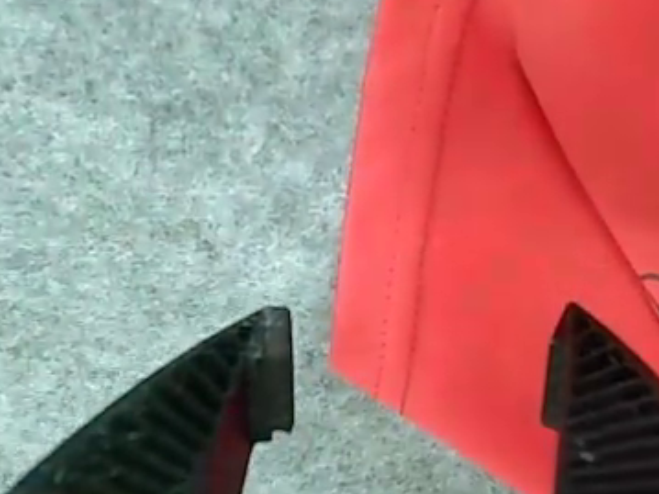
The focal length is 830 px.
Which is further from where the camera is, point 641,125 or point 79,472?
point 641,125

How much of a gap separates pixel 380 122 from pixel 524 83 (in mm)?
28

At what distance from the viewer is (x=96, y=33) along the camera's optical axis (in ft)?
0.507

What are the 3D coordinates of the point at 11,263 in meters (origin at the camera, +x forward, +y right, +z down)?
(0.178, -0.067, 0.003)

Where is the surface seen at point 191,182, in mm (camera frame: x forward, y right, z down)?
(169, -28, -13)

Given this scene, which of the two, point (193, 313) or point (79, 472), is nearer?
point (79, 472)

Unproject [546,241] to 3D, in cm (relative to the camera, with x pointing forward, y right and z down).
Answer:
(16.7, 4.3, -0.1)

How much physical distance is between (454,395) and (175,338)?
64mm

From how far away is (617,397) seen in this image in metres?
0.105

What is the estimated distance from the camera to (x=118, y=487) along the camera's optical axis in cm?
9.2

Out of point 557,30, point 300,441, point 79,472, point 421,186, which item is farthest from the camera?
point 300,441

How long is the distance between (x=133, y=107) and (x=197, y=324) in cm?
5.1

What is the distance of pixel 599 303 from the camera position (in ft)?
0.554

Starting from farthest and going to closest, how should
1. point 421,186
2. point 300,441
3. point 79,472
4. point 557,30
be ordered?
point 300,441 > point 421,186 > point 557,30 > point 79,472

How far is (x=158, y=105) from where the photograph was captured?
161 mm

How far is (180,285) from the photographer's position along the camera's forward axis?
0.592ft

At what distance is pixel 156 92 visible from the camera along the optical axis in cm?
16.0

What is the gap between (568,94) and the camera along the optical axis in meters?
0.151

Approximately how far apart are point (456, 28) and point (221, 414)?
0.086 meters

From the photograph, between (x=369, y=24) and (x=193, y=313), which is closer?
(x=369, y=24)

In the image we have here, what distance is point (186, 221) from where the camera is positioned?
0.173 m

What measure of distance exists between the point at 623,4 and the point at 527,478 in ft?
0.380
